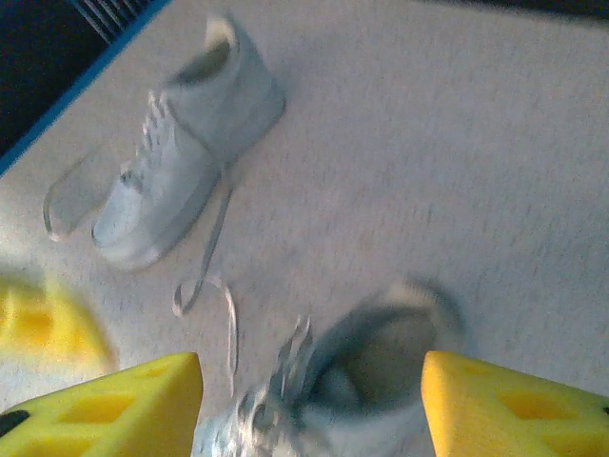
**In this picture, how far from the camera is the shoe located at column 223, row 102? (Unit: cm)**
38.0 cm

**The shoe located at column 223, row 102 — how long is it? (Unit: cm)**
26.9 cm

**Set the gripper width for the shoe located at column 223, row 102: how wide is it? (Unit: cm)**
9.7 cm

